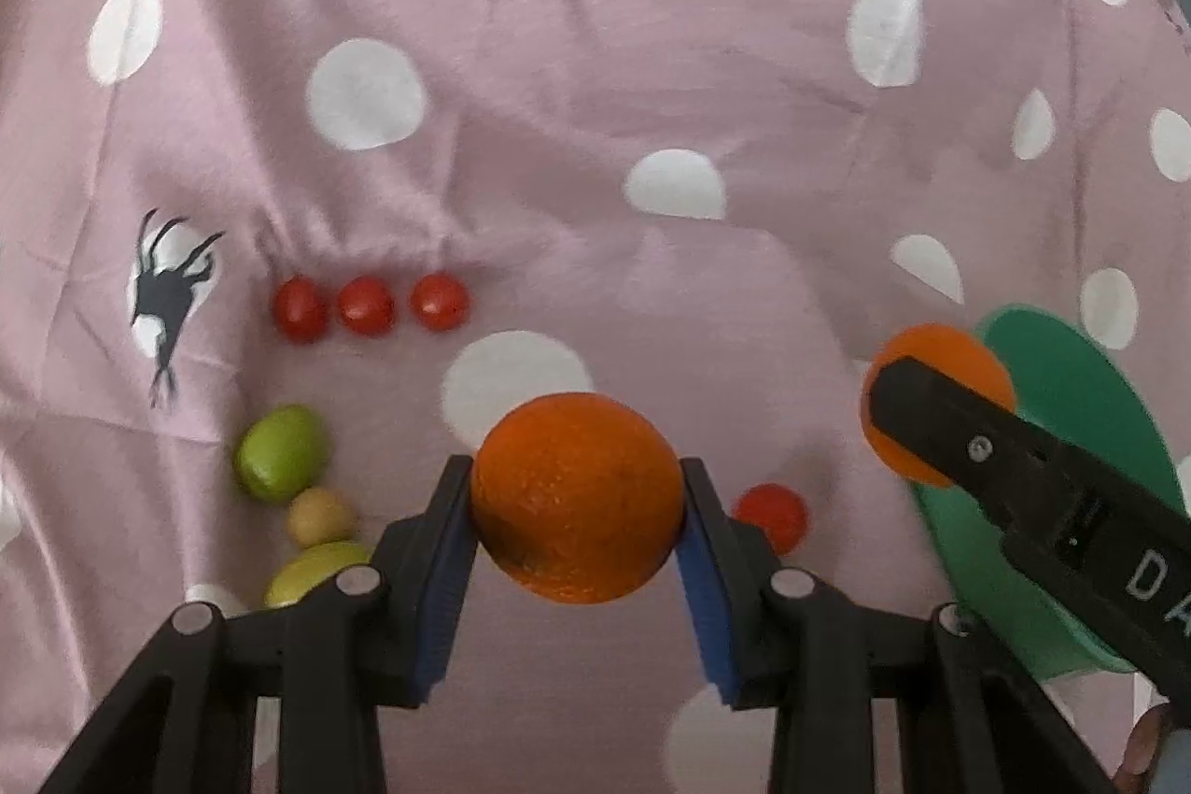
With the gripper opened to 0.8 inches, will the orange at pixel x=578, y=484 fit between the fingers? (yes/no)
no

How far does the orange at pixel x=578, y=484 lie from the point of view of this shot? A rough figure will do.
4 inches

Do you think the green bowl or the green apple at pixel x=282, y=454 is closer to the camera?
the green apple

